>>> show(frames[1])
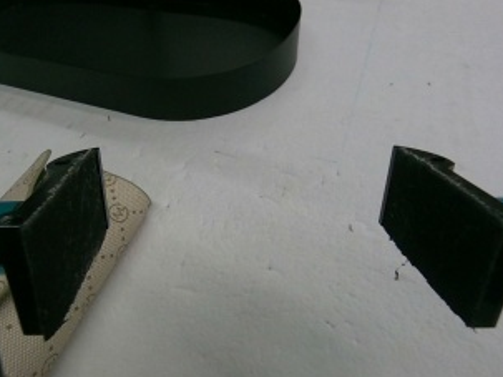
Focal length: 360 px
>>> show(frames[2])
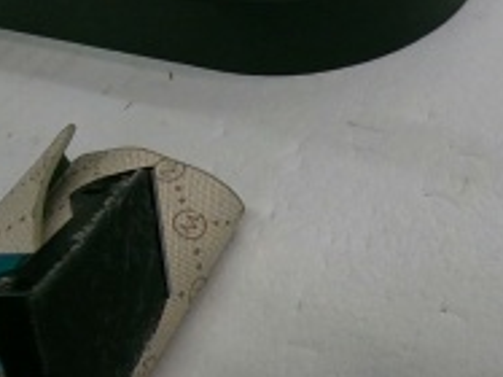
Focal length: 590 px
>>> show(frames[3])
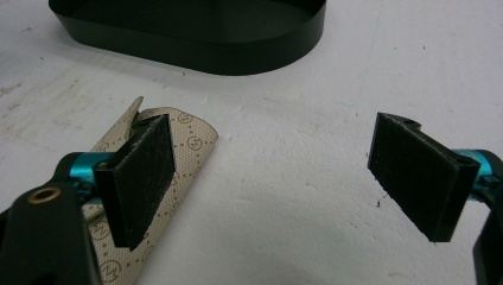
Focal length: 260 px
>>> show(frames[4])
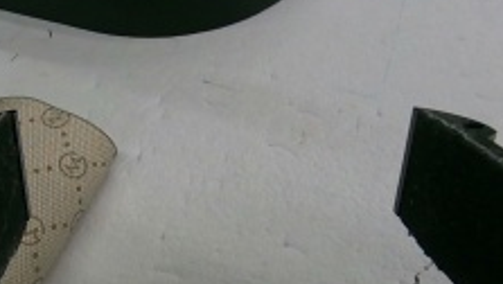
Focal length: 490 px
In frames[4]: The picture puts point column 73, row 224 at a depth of 14.2 centimetres.
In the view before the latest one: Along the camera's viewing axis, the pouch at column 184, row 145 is 14.5 centimetres out.
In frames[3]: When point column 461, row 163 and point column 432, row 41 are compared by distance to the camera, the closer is point column 461, row 163.
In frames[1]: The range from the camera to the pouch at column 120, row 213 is 14.9 centimetres.
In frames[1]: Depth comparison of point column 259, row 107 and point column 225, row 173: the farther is point column 259, row 107.
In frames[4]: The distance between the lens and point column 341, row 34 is 21.3 centimetres.
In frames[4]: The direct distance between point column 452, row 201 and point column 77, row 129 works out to 10.5 centimetres.
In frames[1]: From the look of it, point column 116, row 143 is 20.4 centimetres from the camera.
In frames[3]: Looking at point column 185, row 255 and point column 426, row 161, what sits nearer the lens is point column 426, row 161.
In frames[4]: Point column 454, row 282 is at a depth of 9.3 centimetres.
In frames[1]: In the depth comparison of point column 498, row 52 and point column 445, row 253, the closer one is point column 445, row 253.
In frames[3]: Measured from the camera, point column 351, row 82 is 19.4 centimetres away.
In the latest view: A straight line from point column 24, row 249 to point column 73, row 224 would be 2.0 centimetres long.
